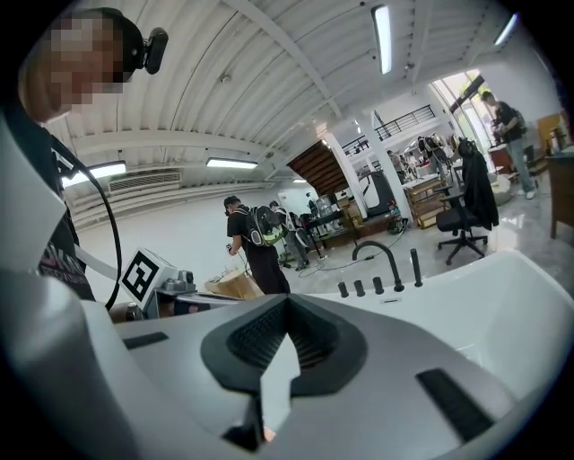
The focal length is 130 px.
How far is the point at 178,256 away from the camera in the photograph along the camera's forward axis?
2.347 m

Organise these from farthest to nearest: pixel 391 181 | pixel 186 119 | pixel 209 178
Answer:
pixel 209 178 > pixel 391 181 > pixel 186 119

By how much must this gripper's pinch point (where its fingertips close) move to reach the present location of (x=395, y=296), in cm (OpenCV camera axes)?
(47.2, 22.5, 34.8)

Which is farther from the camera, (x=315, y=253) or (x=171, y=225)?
(x=315, y=253)

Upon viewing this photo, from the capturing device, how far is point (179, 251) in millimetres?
2386

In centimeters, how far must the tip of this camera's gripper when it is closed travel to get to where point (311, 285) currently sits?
207.9

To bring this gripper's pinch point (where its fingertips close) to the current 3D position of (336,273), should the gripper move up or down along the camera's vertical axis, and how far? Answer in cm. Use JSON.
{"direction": "down", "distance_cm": 60.1}

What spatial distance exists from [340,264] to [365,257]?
0.428 m

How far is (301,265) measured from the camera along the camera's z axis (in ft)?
9.155

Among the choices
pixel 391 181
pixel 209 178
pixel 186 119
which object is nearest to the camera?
pixel 186 119

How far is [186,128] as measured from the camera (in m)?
1.381

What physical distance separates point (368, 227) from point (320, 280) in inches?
62.14

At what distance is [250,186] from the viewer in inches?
144.01

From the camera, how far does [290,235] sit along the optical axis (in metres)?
2.765

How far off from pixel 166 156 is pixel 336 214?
10.380ft

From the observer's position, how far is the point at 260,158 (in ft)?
9.064

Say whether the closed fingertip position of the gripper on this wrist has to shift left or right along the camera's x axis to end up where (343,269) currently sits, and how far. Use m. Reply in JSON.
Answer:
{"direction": "right", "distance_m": 0.910}

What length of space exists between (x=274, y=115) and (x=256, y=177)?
2.146 m

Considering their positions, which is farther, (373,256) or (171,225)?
(171,225)

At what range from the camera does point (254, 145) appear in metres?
2.480

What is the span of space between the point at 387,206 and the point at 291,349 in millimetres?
3196

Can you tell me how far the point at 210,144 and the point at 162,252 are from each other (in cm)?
220.6

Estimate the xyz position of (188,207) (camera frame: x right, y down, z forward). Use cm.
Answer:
(-221.9, -52.1, 273.1)

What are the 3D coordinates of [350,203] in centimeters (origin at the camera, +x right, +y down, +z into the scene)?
(161.6, -67.8, 318.1)

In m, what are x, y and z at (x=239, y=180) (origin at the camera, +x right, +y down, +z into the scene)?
(-1.275, -1.414, 3.586)

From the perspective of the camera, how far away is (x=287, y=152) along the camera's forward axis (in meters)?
3.237
